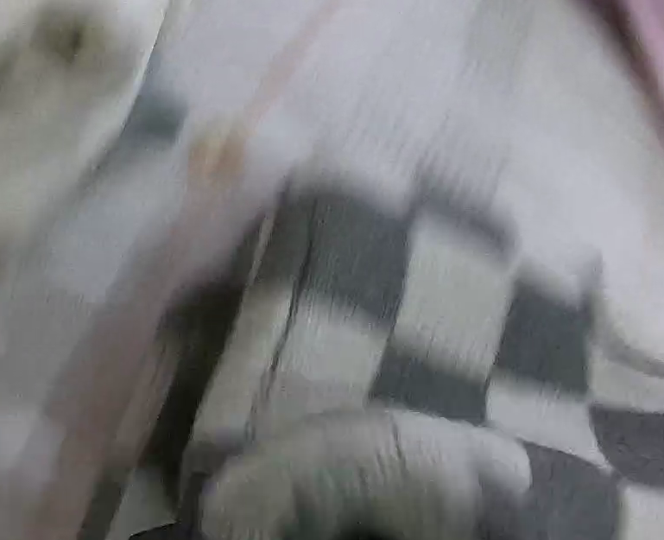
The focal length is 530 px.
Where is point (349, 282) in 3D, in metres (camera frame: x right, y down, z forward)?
(0.006, 0.004, 0.186)

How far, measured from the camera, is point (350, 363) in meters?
0.169

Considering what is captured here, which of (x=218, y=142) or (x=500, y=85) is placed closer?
(x=218, y=142)

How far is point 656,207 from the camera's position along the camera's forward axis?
1.269ft

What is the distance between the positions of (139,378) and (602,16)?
58.8 centimetres

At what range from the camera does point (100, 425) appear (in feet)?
0.617

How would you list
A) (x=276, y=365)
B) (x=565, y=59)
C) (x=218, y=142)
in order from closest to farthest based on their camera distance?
(x=276, y=365) → (x=218, y=142) → (x=565, y=59)

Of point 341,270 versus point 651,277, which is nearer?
point 341,270

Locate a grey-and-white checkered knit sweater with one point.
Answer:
(452,332)

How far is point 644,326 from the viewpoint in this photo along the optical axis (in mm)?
327

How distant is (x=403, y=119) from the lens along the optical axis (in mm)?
303

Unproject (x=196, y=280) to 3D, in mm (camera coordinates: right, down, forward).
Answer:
(-58, 4, 224)

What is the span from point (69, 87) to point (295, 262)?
10.4 cm

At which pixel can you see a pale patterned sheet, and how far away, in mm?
(426, 47), 339 mm

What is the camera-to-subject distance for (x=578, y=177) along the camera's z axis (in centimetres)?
35.0

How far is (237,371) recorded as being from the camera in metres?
0.153

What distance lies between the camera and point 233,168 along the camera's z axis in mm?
251

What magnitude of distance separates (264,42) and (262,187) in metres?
0.102

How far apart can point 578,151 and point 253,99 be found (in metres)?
0.245
